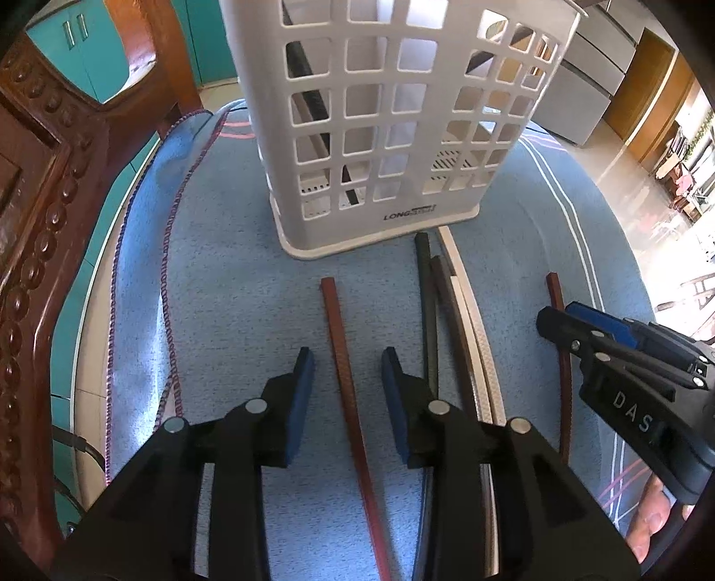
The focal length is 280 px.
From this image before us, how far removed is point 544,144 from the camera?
19.4cm

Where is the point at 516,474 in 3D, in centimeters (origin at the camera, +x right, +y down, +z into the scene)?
(4.6, 5.0, 5.0)

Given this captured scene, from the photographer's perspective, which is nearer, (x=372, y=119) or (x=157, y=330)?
(x=372, y=119)

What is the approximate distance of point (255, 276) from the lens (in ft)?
0.42

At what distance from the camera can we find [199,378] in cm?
10.6

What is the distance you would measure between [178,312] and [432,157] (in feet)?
0.45

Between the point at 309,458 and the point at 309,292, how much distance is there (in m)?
0.07

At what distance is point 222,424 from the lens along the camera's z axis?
0.07 m

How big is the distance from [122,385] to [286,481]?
9.3cm

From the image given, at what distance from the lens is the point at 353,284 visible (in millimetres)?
129

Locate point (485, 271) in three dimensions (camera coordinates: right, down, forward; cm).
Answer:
(7.3, -0.9, 13.2)

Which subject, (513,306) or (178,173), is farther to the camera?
(178,173)

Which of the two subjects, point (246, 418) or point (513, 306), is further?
point (513, 306)

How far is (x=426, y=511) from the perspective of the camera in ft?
0.28

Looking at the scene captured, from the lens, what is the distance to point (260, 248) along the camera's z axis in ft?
0.44

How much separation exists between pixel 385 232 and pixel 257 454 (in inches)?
4.65

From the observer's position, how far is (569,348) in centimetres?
10.5
